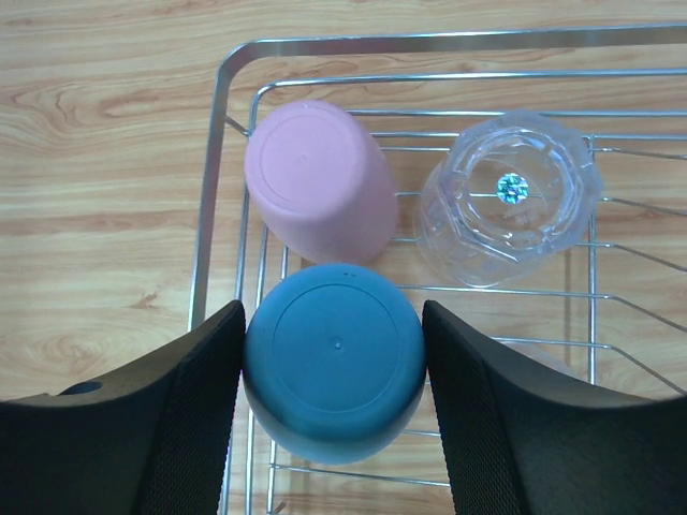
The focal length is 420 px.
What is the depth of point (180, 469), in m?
0.086
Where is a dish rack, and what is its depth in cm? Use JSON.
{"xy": [599, 311], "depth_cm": 27.3}
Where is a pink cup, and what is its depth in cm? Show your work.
Location: (318, 176)
Endpoints: (274, 233), (370, 137)
Apparent size = √((370 − 274)² + (233 − 137)²) = 136 px
Real size ≈ 5.8 cm
Distance = focal length × real size / apparent size = 420 × 5.8 / 136 = 17.9 cm
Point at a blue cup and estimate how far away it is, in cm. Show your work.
Location: (335, 351)
Endpoints: (334, 264), (334, 464)
Apparent size = 464 − 264 = 200 px
Real size ≈ 5.9 cm
Distance = focal length × real size / apparent size = 420 × 5.9 / 200 = 12.4 cm
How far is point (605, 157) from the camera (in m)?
0.282
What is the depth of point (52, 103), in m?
0.340
